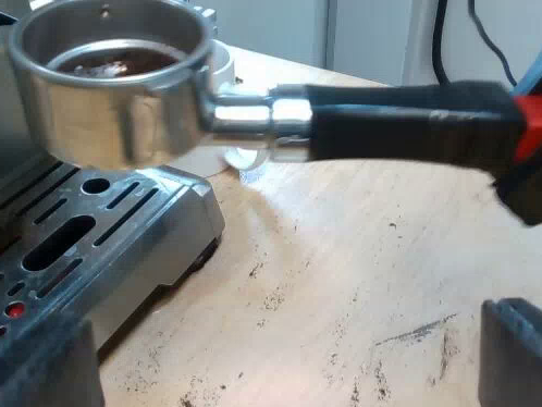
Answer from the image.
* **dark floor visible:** False
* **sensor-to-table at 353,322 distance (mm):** 437
